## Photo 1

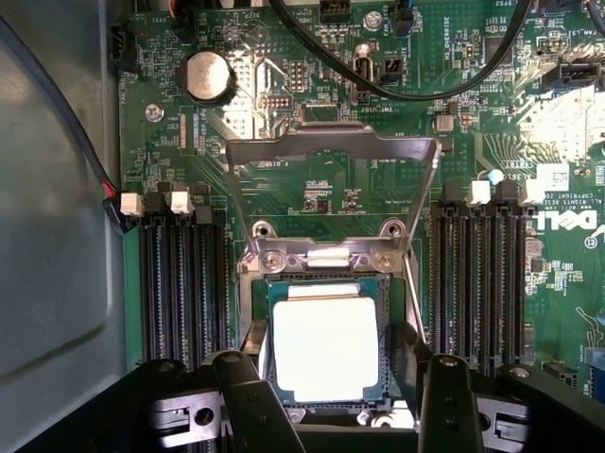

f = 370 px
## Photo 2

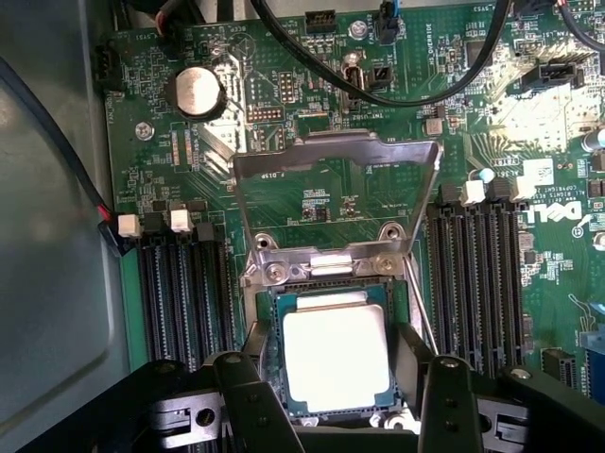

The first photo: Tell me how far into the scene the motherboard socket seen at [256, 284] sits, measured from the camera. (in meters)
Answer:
0.161
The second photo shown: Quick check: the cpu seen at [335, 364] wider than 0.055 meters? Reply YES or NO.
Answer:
NO
